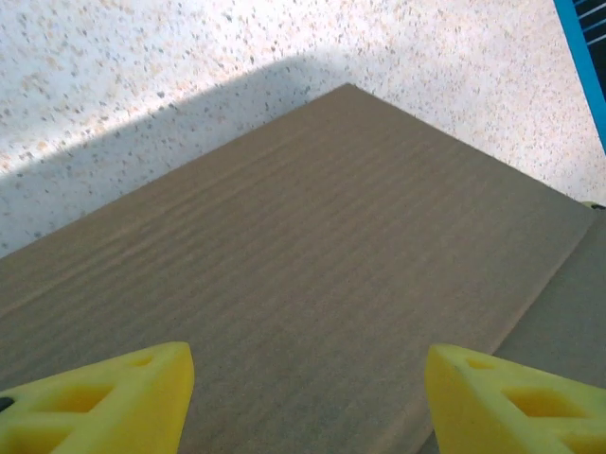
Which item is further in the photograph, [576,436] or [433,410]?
[433,410]

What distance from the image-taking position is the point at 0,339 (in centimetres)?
14.5

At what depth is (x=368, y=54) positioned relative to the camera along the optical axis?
1.034ft

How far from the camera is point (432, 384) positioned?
0.290 feet

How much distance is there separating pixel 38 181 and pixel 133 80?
0.268 feet

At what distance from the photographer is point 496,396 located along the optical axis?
64mm

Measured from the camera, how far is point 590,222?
7.02 inches

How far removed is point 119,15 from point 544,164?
1.453ft

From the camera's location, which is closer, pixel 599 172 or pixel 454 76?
pixel 454 76

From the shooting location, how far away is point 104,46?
8.75 inches

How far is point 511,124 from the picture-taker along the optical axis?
399 millimetres

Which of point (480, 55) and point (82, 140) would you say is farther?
point (480, 55)

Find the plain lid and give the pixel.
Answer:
(313, 256)

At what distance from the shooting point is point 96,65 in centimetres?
21.9

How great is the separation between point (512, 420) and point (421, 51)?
35.6 cm

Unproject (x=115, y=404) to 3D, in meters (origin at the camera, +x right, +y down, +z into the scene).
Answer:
(-0.032, 0.030, 0.062)

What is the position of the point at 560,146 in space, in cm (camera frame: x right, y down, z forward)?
(30.9, -9.7, 43.8)

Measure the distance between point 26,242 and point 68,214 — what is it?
0.025m
